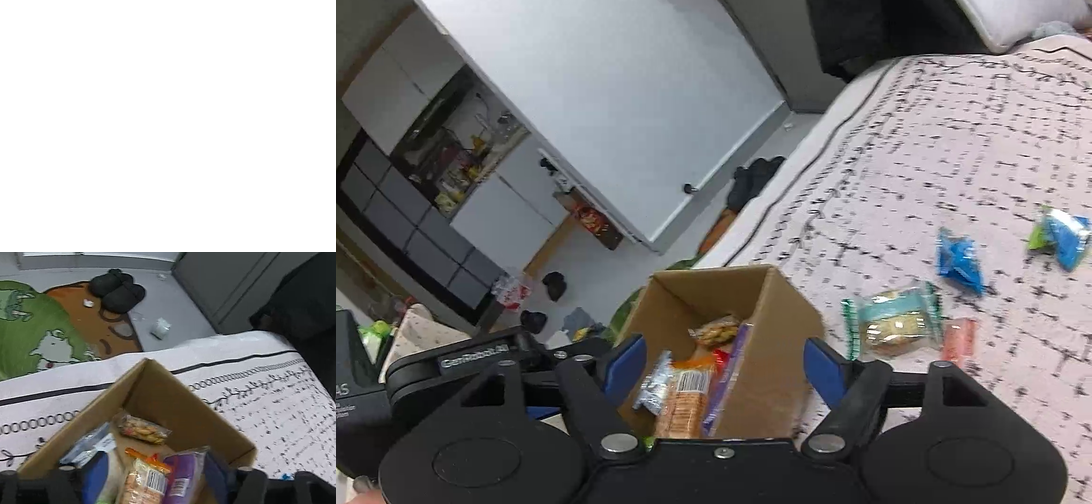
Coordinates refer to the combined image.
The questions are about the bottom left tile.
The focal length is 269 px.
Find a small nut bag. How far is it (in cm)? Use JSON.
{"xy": [141, 428], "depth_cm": 30.6}
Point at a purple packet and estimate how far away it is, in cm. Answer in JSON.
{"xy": [179, 491], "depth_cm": 24.3}
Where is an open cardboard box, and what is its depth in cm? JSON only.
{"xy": [181, 401], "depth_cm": 28.4}
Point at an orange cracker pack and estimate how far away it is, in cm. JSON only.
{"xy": [141, 495], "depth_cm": 22.2}
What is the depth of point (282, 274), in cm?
104.9
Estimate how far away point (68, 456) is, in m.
0.23
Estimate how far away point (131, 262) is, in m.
1.35
